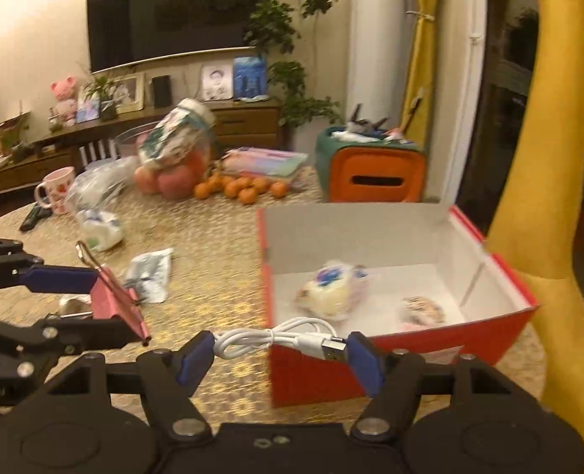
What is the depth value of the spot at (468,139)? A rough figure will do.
53 in
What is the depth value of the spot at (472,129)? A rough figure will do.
51 in
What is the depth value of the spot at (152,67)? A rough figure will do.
67 in
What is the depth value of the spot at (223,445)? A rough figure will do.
2 in
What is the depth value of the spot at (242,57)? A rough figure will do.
68 in
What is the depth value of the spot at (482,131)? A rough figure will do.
53 in
